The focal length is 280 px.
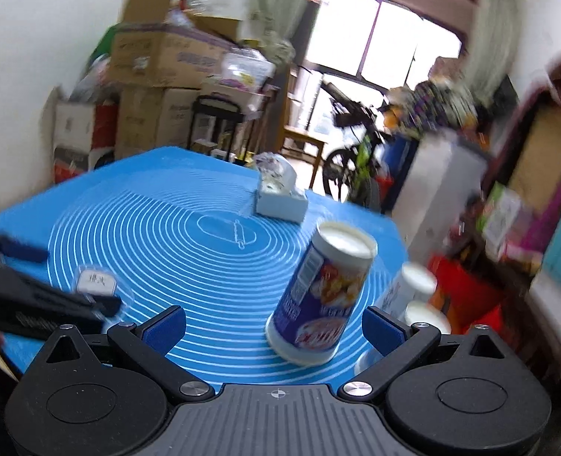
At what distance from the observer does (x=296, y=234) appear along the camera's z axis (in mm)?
460

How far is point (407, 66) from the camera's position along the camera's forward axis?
93.35 inches

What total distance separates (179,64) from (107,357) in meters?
0.958

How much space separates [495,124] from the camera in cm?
143.7

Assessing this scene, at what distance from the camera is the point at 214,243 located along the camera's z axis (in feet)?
1.212

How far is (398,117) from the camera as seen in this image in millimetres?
1834

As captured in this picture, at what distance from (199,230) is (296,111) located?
227.6cm

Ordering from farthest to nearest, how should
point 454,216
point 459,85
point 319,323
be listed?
point 459,85 > point 454,216 > point 319,323

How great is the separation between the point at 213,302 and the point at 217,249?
9.7 centimetres

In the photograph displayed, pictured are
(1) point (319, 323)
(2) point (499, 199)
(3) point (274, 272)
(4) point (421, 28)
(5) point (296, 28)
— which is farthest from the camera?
(4) point (421, 28)

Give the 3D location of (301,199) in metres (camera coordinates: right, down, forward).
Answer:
(0.037, -0.049, 0.475)

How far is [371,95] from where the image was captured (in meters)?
2.625

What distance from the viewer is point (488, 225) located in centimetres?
83.6

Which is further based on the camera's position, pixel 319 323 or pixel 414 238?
pixel 414 238

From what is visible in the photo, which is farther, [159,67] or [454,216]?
[454,216]

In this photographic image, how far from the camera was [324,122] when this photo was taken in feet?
9.261

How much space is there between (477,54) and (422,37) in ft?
4.309

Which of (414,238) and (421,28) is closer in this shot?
(414,238)

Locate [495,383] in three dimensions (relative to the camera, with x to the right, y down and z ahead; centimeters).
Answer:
(5.4, 3.7, 4.4)

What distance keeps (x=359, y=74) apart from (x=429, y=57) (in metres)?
0.849

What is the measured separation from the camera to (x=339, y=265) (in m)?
0.199

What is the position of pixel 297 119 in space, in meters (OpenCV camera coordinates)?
(0.166, -1.068, 2.570)

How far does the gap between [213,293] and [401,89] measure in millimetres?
2524
